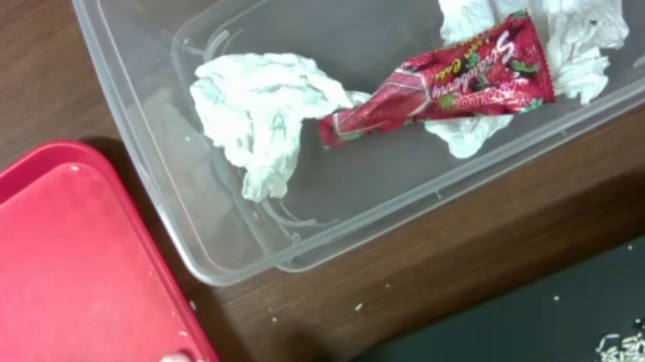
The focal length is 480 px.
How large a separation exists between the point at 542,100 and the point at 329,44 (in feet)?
0.46

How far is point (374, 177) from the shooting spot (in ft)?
1.01

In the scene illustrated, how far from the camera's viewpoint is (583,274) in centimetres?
28.2

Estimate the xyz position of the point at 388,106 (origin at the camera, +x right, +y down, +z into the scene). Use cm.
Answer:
(3.9, -4.3, 28.4)

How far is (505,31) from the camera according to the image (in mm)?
272

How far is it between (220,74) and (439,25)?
14.3 cm

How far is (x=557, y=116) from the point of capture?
0.29m

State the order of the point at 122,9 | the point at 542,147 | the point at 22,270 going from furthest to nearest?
the point at 22,270
the point at 542,147
the point at 122,9

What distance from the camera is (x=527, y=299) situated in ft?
0.94

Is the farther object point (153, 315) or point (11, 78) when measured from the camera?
point (11, 78)

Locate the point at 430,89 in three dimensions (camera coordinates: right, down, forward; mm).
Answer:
(63, -53, 280)

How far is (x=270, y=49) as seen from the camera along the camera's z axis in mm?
331

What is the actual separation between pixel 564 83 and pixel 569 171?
0.181 feet

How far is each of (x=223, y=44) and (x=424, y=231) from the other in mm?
186

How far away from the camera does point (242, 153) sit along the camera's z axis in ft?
0.99

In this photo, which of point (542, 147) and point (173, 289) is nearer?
point (542, 147)

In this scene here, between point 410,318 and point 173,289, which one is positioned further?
point 173,289

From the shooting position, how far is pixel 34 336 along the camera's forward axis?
0.34 meters

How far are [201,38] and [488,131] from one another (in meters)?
0.20

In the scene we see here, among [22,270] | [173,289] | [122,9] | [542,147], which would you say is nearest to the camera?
[122,9]

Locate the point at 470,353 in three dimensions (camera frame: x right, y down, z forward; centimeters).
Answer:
(9.2, 10.8, 28.8)

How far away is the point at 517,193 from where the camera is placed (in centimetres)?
29.5

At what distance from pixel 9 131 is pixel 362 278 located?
28.5cm
